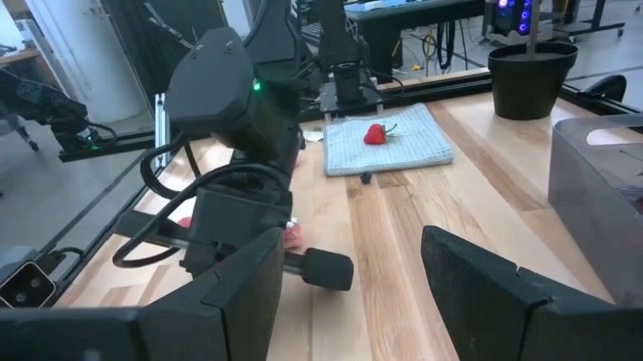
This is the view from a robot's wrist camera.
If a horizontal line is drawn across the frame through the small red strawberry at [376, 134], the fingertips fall below it.
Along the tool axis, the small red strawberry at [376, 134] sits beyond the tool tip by 0.405 metres.
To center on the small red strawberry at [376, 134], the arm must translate right.
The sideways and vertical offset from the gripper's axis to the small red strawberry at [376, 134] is 0.073 metres right and 0.055 metres down.
